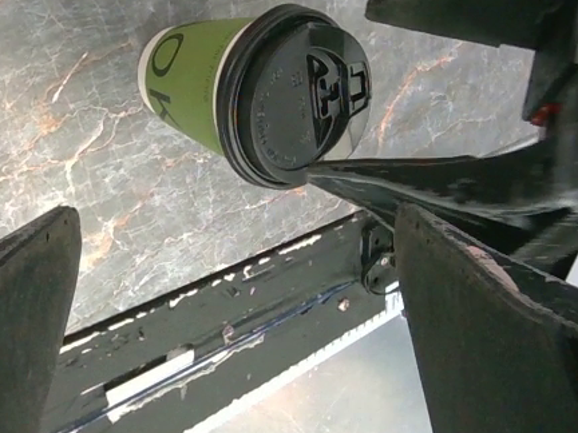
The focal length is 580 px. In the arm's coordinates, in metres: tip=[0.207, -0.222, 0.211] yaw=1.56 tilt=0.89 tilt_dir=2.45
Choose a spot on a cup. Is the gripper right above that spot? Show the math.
Cup: at (254, 84)
Where the gripper would land: (3, 113)
Offset right in the picture: about 0.074 m
Offset up in the picture: about 0.020 m
Picture right, in the arm's axes = (cos(yaw), sin(yaw)) = (cos(1.56), sin(1.56)) = (0.011, 1.000)
Picture up, in the arm's axes = (-sin(yaw), cos(yaw)) = (-1.000, 0.011)
Move = offset right * picture right + offset up * picture up = 0.074 * (0.011, 1.000) + 0.020 * (-1.000, 0.011) = (-0.019, 0.074) m
Goal = tip + move = (0.207, -0.222) + (-0.019, 0.074) = (0.188, -0.148) m
Length of the move = sqrt((-0.019)^2 + 0.074^2) = 0.076 m
Lined up (within 0.02 m)? 0.076 >= 0.02, so no
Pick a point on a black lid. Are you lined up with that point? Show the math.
Black lid: at (301, 91)
Where the gripper would land: (3, 113)
Offset right in the picture: about 0.102 m
Offset up in the picture: about 0.015 m
Picture right, in the arm's axes = (cos(yaw), sin(yaw)) = (cos(1.56), sin(1.56)) = (0.011, 1.000)
Picture up, in the arm's axes = (-sin(yaw), cos(yaw)) = (-1.000, 0.011)
Move = offset right * picture right + offset up * picture up = 0.102 * (0.011, 1.000) + 0.015 * (-1.000, 0.011) = (-0.014, 0.102) m
Goal = tip + move = (0.207, -0.222) + (-0.014, 0.102) = (0.193, -0.120) m
Length of the move = sqrt((-0.014)^2 + 0.102^2) = 0.103 m
Lined up (within 0.02 m)? 0.103 >= 0.02, so no
